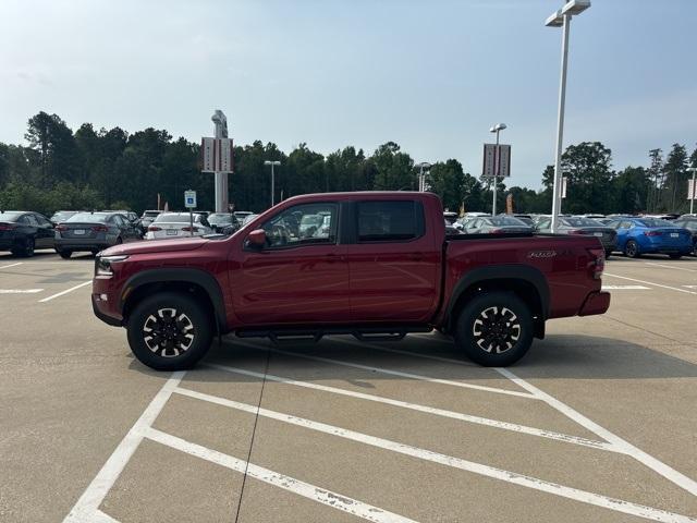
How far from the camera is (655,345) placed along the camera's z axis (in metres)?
7.21

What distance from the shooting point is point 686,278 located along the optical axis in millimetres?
14484

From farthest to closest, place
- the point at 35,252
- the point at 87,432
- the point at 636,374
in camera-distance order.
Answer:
the point at 35,252, the point at 636,374, the point at 87,432

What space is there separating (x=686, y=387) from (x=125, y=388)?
18.1 ft

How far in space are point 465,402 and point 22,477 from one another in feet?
11.3

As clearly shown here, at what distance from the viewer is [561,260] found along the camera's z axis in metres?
6.09

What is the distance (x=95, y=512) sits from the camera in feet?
10.3

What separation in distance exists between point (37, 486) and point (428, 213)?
4327 millimetres

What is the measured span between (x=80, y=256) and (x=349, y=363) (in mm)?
16447

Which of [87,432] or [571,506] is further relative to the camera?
[87,432]

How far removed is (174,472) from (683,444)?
3.67 meters

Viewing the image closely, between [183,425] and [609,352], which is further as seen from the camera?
[609,352]

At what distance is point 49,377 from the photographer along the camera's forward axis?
570cm

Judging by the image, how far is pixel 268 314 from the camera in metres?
5.88

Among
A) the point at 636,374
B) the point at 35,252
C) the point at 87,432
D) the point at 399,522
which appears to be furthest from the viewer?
the point at 35,252

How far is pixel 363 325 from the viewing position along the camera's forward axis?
19.9 feet

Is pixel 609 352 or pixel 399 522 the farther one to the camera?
pixel 609 352

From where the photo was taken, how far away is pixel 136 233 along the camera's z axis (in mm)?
21438

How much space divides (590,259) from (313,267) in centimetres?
311

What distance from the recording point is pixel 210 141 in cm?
2333

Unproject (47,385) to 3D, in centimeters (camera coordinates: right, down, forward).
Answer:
(-297, 122, 545)

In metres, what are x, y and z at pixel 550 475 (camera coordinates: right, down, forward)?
(1.32, 1.40, 3.61)

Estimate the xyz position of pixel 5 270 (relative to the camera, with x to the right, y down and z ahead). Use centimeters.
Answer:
(-912, 25, 1472)
